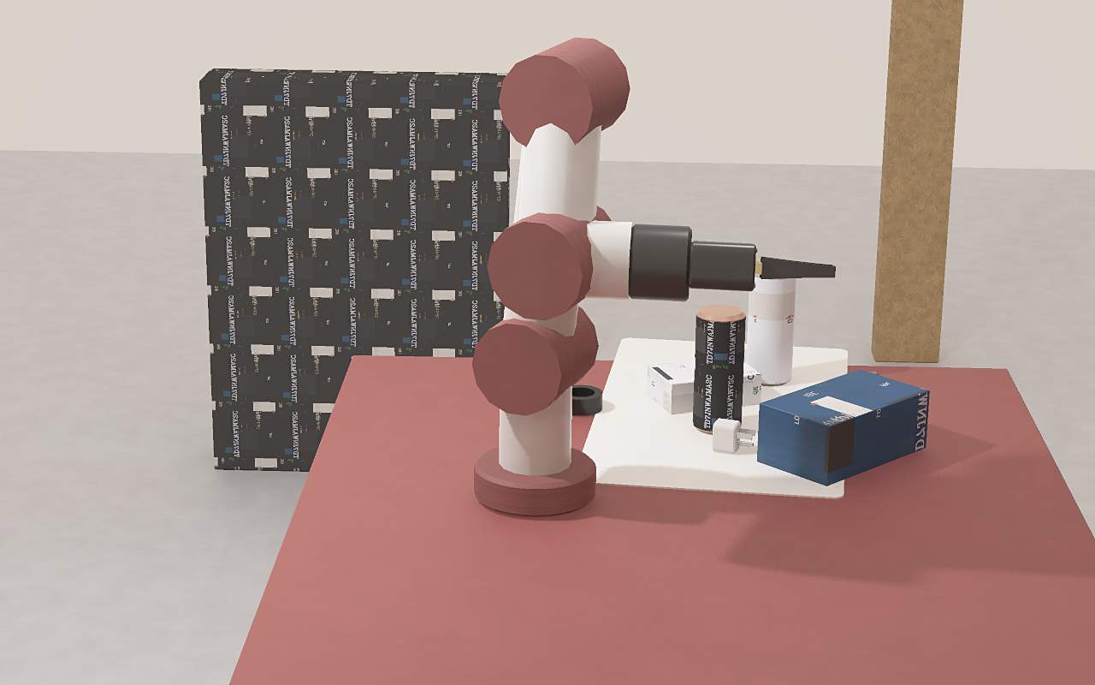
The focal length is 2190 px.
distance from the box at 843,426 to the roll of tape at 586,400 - 1 ft
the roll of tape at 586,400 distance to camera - 8 ft
